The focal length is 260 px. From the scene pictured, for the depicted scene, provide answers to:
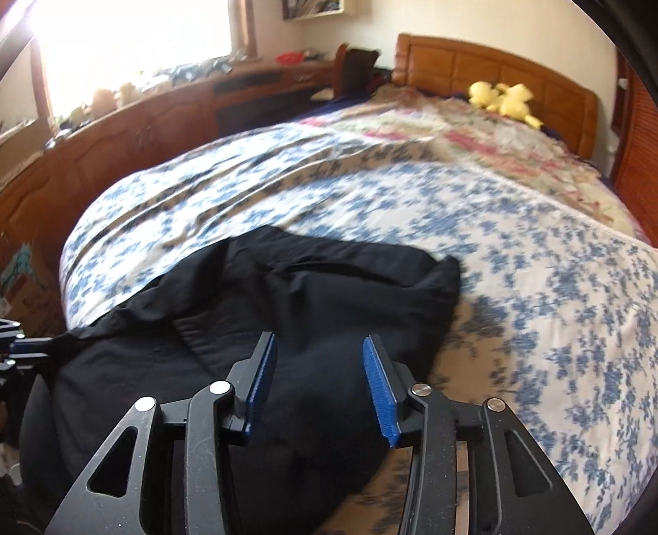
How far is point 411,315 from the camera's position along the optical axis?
15.7cm

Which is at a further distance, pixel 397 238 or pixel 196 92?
pixel 196 92

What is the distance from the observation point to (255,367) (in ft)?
0.263

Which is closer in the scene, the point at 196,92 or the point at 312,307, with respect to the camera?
the point at 312,307

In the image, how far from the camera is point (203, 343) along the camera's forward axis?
0.484 ft

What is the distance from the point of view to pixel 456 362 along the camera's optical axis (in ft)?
0.661

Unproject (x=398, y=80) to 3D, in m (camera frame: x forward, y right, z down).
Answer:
(1.405, 0.497, -1.298)

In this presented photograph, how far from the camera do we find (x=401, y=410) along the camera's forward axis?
6.5 centimetres

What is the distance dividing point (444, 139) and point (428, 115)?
1.291 feet

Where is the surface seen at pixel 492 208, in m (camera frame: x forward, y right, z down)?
(0.398, 0.302, -0.109)

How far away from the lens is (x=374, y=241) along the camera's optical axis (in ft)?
1.081

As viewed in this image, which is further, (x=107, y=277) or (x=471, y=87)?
(x=471, y=87)

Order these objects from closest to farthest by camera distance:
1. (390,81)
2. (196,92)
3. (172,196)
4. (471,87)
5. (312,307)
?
1. (312,307)
2. (172,196)
3. (196,92)
4. (471,87)
5. (390,81)

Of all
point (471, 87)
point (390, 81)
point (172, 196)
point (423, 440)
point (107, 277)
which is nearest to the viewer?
point (423, 440)

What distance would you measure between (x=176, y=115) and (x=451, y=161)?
1111 millimetres

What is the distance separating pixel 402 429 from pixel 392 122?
3.273ft

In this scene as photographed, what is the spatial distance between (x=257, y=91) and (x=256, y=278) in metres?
1.441

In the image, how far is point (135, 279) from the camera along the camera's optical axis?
0.854ft

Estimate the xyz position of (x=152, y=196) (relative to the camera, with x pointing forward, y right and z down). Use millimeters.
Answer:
(447, -377, -155)

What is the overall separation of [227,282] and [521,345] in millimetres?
285

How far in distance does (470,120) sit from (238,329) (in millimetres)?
1412

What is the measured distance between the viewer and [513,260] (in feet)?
0.981

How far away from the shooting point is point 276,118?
1.319m
